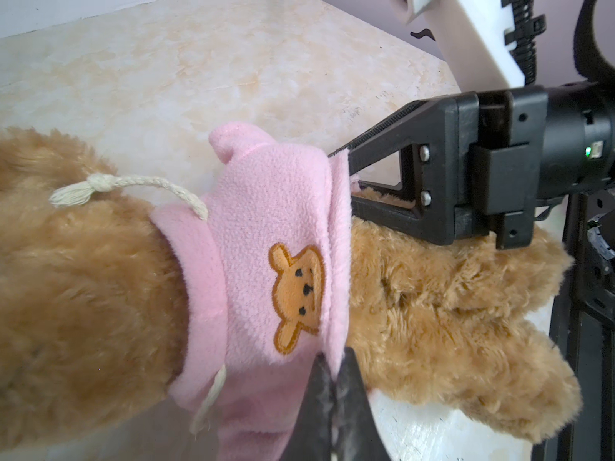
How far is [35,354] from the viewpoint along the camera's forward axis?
9.3cm

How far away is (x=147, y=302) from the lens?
0.11 meters

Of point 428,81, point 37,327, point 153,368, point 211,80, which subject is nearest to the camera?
point 37,327

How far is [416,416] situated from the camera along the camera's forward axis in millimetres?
183

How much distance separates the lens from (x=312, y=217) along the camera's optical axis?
107 mm

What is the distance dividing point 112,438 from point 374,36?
24.30 inches

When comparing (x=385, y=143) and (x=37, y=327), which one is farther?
(x=385, y=143)

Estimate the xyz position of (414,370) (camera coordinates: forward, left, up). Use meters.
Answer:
(0.127, -0.054, -0.065)

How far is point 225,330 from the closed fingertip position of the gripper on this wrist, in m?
0.05

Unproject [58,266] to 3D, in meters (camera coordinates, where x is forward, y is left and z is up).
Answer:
(0.104, 0.090, -0.012)

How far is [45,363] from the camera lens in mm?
94

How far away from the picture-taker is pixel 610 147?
0.10 meters

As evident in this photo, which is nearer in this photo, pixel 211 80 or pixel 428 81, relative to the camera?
pixel 211 80

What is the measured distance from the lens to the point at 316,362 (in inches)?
3.40

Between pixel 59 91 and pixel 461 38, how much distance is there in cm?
42.2

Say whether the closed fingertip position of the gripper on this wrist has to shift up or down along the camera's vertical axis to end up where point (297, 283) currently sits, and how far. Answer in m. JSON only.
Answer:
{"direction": "up", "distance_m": 0.027}

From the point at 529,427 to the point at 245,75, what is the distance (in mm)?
441

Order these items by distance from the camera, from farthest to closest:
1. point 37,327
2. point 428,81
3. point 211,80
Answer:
point 428,81
point 211,80
point 37,327

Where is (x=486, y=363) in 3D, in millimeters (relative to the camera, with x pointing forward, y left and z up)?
(123, -89, -62)

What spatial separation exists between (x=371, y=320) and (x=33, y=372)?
0.411 feet

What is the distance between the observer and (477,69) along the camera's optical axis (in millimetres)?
116

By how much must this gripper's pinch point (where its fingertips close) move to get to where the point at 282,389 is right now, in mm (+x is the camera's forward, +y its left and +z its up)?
(9, 18, -11)

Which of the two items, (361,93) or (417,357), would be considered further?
(361,93)

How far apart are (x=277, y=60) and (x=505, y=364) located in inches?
17.51

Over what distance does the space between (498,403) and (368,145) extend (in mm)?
138

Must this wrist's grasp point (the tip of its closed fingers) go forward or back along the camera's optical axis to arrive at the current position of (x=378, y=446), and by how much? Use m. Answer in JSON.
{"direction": "back", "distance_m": 0.037}

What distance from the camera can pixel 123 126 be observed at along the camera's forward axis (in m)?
0.30
